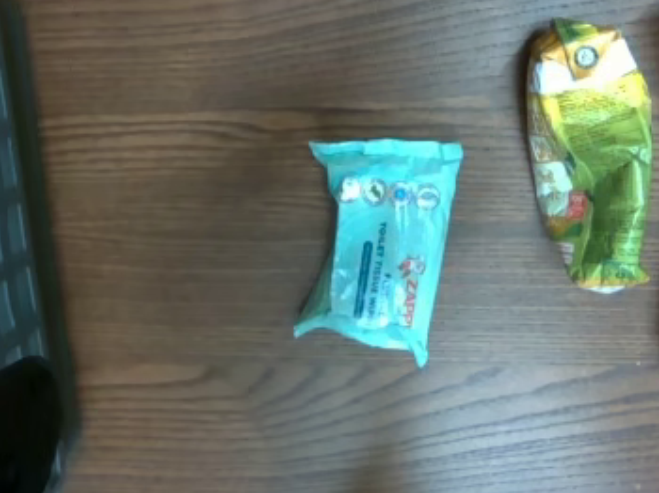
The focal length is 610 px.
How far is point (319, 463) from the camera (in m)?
0.400
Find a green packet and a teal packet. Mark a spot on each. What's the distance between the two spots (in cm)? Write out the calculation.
Green packet: at (588, 93), depth: about 29.3 cm
Teal packet: at (392, 175), depth: about 34.1 cm
Gap across the image: about 10.0 cm
Depth gap = 34.1 - 29.3 = 4.8 cm
Total distance = sqrt(gap across the image^2 + depth gap^2) = sqrt(10.0^2 + 4.8^2) = 11.1 cm
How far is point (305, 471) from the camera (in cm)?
40.2
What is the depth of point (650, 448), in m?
0.377
